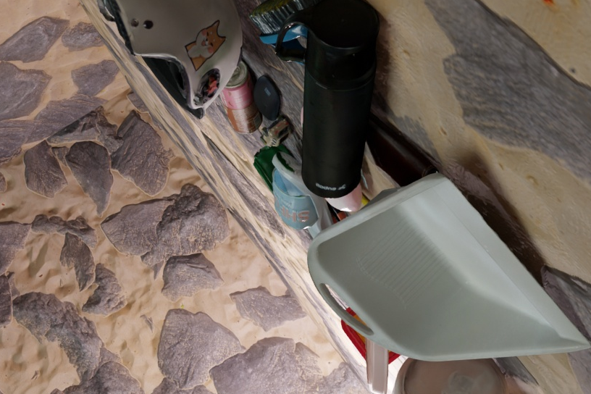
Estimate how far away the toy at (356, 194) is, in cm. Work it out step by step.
Edges: (299, 120), (363, 205)
True size ≈ 14.0 cm
Apparent size = sqrt((363 - 299)^2 + (205 - 120)^2) = 106 px
Focal length ≈ 660 px
Depth = focal length * true size / apparent size = 660 * 14.0 / 106 = 87.2 cm
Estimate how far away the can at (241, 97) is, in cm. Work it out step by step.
Edges: (239, 60), (256, 130)
True size ≈ 11.8 cm
Apparent size = sqrt((256 - 239)^2 + (130 - 60)^2) = 72 px
Depth = focal length * true size / apparent size = 660 * 11.8 / 72 = 108.2 cm
